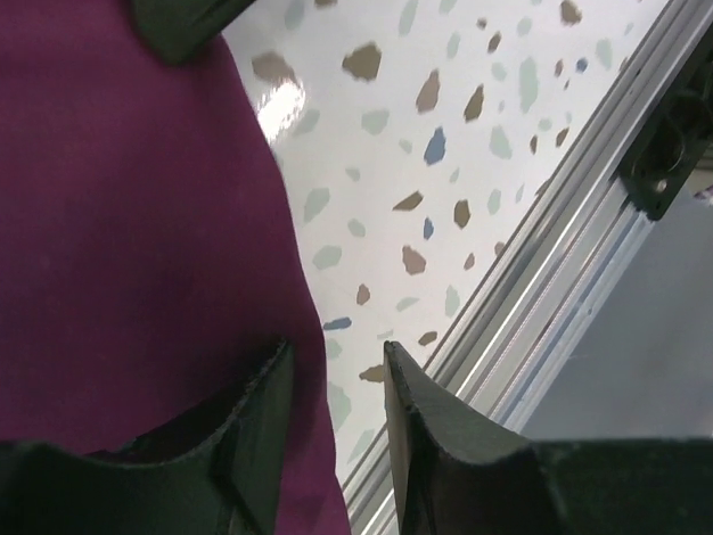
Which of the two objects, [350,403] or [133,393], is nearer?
[133,393]

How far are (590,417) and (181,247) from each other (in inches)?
15.23

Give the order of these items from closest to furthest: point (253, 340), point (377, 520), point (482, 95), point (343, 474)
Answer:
point (253, 340) → point (482, 95) → point (343, 474) → point (377, 520)

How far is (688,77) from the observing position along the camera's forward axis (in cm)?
31.2

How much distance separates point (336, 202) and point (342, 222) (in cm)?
1.0

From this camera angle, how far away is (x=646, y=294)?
377 mm

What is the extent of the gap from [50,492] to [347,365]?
207 mm

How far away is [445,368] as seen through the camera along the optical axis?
28.1 centimetres

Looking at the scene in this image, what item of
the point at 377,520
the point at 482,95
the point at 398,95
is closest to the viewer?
the point at 398,95

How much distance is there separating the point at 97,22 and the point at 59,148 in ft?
0.127

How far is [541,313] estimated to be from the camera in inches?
12.34

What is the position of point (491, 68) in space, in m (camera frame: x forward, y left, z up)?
(0.229, -0.070, 0.103)

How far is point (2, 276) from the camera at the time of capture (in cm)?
13.5

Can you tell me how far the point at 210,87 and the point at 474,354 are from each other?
0.729 feet

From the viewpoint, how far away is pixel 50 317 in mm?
144

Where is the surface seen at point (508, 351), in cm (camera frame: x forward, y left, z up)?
(30.6, -10.6, -5.8)

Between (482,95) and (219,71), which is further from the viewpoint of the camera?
(482,95)

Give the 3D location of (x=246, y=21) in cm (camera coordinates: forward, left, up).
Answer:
(16.6, 4.1, 9.2)

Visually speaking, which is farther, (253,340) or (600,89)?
(600,89)

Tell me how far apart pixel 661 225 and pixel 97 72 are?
1.307ft

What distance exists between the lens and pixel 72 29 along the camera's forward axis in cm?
12.9

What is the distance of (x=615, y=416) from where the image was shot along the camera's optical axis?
417mm

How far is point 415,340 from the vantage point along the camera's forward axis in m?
0.259
